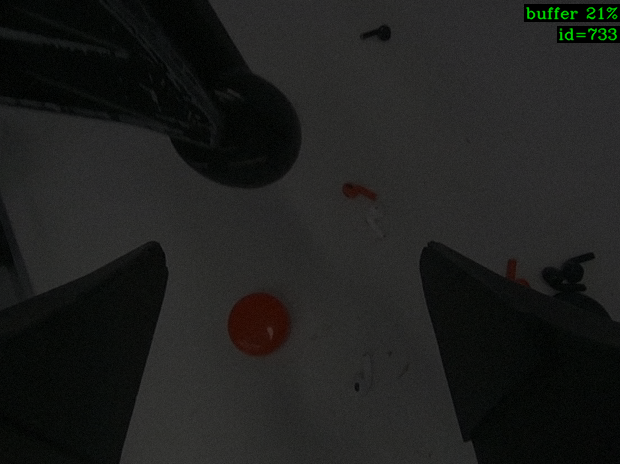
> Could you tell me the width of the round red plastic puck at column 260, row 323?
about 2.0 inches
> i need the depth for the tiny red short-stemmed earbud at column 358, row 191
about 15.5 inches
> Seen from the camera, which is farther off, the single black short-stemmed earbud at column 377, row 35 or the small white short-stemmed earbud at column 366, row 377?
the single black short-stemmed earbud
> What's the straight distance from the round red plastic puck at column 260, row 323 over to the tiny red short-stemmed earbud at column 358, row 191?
about 5.7 inches
